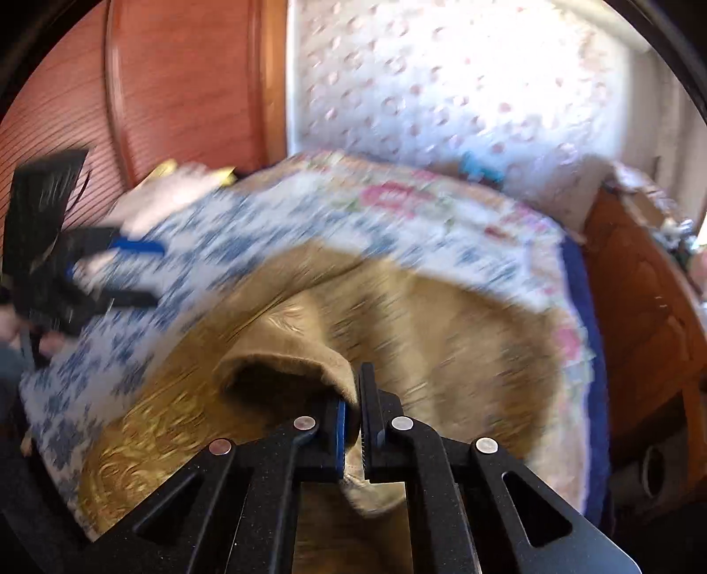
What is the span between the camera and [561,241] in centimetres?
95.5

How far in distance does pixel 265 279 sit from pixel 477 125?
1900 millimetres

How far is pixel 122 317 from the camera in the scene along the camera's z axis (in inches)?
8.99

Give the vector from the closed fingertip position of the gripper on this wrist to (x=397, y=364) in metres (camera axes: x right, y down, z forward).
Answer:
(0.030, 0.008, 0.061)

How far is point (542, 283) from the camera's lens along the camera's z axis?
2.399ft

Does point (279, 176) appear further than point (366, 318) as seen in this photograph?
Yes

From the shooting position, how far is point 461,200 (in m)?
1.061

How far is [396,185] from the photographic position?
1.123 m

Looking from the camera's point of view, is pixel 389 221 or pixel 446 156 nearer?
pixel 389 221

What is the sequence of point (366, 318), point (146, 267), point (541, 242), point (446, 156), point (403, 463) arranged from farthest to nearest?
point (446, 156), point (541, 242), point (146, 267), point (366, 318), point (403, 463)

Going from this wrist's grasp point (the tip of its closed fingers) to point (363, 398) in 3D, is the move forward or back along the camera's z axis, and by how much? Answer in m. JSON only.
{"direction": "back", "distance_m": 0.035}

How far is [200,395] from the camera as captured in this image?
17.2 cm

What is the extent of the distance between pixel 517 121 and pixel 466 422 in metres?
1.948

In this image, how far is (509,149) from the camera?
141.9 centimetres

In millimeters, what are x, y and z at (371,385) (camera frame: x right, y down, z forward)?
(7, 32, 101)

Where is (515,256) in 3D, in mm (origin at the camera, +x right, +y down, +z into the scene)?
(556, -155, 819)

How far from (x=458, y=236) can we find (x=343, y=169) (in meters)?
0.675

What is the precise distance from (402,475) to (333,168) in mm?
1351

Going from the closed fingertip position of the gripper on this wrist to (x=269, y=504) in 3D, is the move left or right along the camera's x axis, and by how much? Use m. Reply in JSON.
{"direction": "left", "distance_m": 0.020}

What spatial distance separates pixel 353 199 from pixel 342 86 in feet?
4.371

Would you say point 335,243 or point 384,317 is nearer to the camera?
point 384,317

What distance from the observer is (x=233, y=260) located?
29.4cm

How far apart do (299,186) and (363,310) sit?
100.7 centimetres

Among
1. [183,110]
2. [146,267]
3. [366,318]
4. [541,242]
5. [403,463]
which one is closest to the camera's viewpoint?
[403,463]

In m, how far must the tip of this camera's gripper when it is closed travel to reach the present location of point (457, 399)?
0.094

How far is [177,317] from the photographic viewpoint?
234mm

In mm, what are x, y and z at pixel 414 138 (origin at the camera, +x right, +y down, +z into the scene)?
(436, -1168, 1683)
